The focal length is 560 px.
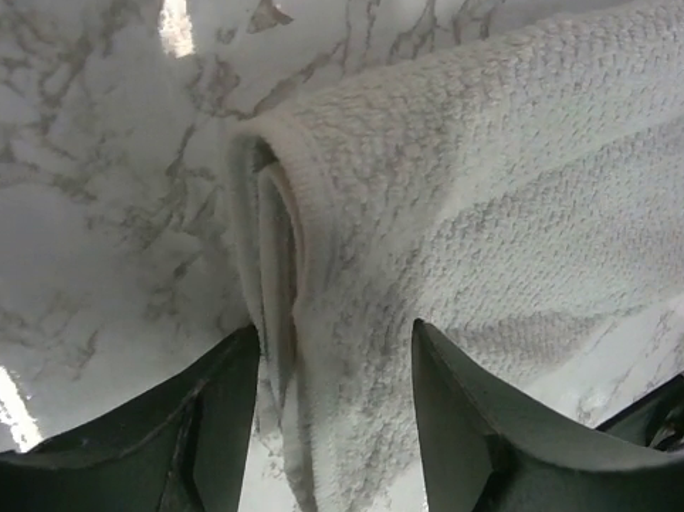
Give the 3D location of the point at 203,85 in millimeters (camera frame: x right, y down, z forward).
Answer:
(-27, -33, 108)

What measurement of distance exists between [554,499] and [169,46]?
93 millimetres

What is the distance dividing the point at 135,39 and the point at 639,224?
0.590 ft

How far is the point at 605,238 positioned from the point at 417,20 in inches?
4.34

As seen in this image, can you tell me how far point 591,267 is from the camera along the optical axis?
19.6cm

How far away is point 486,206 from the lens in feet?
0.483

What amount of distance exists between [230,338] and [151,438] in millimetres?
57

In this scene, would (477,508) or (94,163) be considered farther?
(94,163)

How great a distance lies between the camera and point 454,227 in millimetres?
144

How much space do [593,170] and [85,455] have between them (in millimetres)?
158

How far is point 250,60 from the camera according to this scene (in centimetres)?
11.0

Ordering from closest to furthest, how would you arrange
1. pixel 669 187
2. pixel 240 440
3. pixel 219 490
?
pixel 219 490
pixel 240 440
pixel 669 187

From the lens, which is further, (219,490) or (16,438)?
(16,438)

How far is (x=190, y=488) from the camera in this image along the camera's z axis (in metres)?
0.083

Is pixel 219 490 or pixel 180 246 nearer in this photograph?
pixel 219 490

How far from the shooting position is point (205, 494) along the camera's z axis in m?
0.092

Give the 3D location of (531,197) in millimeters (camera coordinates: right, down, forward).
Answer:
(54, -16, 158)

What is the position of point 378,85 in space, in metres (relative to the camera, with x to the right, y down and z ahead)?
(0.008, -0.036, 0.118)

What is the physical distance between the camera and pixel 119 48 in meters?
0.097

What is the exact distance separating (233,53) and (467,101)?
0.049m

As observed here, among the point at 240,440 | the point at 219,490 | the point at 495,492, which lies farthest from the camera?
the point at 240,440

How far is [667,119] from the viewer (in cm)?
17.7

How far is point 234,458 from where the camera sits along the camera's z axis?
11.8cm
